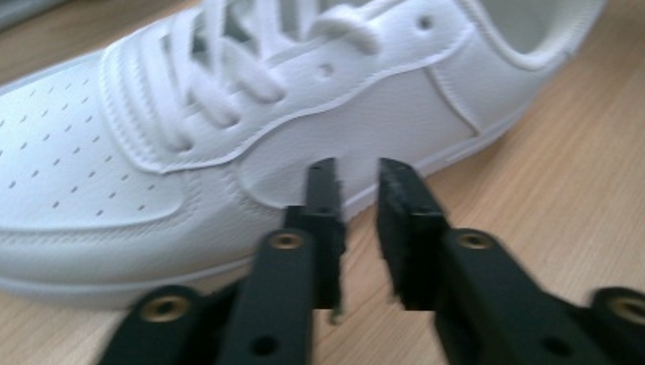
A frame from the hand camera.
- Tell me the distance between the camera and the spot at pixel (360, 206). Give it in centimeters. Roughly is fine. Tell me briefly.
- 15 centimetres.
- Of the spot at pixel (236, 64) and the spot at pixel (352, 208), which has the smaller depth? Tell me briefly.
- The spot at pixel (236, 64), I think.
- Which is farther from the spot the photo was taken from, the spot at pixel (633, 235) or the spot at pixel (419, 21)? Answer in a sentence.
- The spot at pixel (633, 235) is further.
- i need the depth for the spot at pixel (203, 80)
Give it in centimeters. Roughly is fine. Tell me briefly.
- About 12 centimetres from the camera.
- The spot at pixel (346, 164) — depth, in centimeters? Roughly is fine. Tell me briefly.
- Looks like 13 centimetres.
- Based on this photo, what's the distance between the spot at pixel (633, 235) and the spot at pixel (352, 208), in centimeters? Roughly is fine. Tell me briefly.
- Around 17 centimetres.
